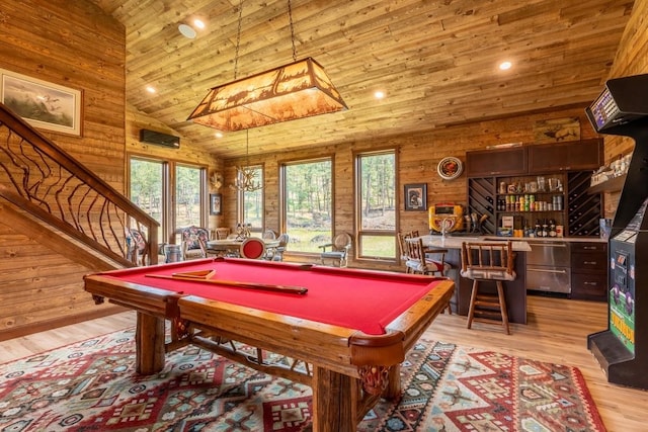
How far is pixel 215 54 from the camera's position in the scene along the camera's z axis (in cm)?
486

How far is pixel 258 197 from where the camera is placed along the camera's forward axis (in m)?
8.34

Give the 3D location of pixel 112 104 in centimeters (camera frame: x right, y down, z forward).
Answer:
(-303, -160, 449)

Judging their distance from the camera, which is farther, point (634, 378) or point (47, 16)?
point (47, 16)

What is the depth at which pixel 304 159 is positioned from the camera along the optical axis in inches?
299

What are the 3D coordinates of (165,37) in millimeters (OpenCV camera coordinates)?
(-2403, -2702, 4742)

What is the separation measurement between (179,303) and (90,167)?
370 centimetres

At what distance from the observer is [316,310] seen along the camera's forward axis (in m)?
1.46

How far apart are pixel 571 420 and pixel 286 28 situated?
190 inches

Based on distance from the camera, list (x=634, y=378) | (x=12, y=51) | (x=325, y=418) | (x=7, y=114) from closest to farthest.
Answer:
(x=325, y=418) < (x=634, y=378) < (x=7, y=114) < (x=12, y=51)

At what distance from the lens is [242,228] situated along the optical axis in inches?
234

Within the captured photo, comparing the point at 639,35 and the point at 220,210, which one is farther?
the point at 220,210

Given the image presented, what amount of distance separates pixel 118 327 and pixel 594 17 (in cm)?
640

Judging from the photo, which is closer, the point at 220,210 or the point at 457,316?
the point at 457,316

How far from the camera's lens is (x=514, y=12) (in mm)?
3512

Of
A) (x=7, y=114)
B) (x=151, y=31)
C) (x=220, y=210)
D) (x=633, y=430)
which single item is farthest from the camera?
(x=220, y=210)

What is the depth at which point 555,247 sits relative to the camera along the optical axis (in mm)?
4676

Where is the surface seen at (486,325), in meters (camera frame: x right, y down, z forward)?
(1.87, 1.26, 3.61)

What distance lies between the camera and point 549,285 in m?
4.72

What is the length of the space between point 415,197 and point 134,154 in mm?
5957

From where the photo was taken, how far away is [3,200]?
3021 mm

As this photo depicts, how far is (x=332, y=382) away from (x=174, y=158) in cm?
737

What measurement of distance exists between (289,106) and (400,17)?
1.98 meters
